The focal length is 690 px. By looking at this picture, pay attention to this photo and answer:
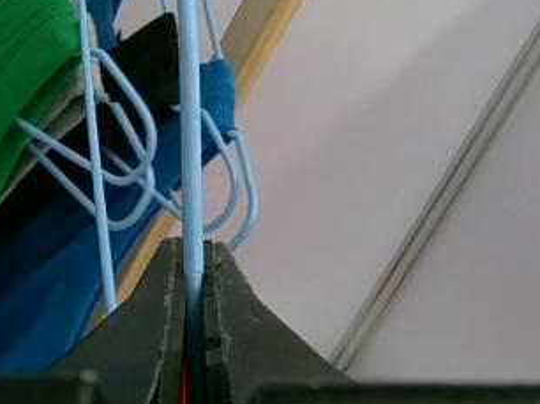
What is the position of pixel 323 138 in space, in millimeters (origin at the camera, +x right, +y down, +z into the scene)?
(74, -91, 986)

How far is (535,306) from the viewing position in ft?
3.33

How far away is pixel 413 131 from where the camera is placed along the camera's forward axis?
41.90 inches

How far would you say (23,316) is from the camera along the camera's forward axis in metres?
0.37

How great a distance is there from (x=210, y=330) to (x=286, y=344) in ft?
0.04

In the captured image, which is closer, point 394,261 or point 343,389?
point 343,389

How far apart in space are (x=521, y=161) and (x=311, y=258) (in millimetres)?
353

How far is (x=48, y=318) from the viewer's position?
367 mm

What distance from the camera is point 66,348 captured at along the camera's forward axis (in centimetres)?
36.4

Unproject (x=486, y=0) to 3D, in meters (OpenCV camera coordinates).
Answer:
(0.311, -0.292, 1.009)

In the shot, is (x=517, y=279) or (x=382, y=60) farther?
(x=517, y=279)

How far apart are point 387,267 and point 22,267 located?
876mm

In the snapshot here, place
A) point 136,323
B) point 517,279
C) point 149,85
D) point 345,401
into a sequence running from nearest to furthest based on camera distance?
point 345,401, point 136,323, point 149,85, point 517,279

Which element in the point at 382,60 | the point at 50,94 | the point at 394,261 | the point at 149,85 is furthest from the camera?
the point at 394,261

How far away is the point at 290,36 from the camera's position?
0.88 meters

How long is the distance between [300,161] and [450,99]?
26.7 centimetres

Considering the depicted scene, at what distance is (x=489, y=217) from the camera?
110.0 cm

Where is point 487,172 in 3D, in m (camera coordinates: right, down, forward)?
(0.343, -0.049, 1.122)

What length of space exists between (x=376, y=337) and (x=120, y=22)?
2.331ft

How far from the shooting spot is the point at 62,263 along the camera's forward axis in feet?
1.20

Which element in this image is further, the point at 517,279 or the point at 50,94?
the point at 517,279

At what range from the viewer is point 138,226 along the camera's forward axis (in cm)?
34.8

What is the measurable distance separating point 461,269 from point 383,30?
40.5cm
